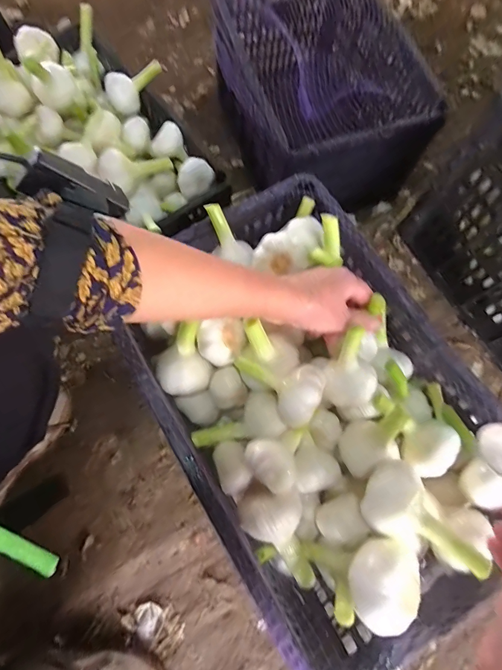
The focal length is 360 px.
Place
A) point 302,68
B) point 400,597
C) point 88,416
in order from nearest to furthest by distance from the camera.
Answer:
point 400,597 → point 88,416 → point 302,68

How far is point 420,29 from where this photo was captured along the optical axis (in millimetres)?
1013

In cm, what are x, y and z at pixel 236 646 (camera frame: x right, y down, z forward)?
(-2.2, 41.0, 49.3)

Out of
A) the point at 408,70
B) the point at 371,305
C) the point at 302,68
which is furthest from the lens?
the point at 302,68

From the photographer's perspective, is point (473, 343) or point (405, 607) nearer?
point (405, 607)

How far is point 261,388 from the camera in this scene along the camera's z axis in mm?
394

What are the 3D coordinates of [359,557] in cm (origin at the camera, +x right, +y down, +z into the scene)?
(9.3, 19.3, 32.9)

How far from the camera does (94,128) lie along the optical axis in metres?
0.519

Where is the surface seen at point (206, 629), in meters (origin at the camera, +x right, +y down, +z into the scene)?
(-0.062, 0.394, 0.499)

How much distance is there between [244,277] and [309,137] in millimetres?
396

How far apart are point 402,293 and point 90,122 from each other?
505 millimetres

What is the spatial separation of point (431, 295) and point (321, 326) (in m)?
0.410

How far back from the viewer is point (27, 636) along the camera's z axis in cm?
47.4

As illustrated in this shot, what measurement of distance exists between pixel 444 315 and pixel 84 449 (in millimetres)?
638

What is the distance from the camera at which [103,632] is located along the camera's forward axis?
491mm

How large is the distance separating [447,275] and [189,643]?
674 millimetres

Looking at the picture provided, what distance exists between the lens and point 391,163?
696mm

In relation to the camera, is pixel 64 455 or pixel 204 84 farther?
pixel 204 84

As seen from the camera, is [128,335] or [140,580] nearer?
[128,335]

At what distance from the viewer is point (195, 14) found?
3.277ft

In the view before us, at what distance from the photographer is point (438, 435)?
1.203ft

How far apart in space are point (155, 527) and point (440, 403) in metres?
0.419

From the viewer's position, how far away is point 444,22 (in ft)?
3.233
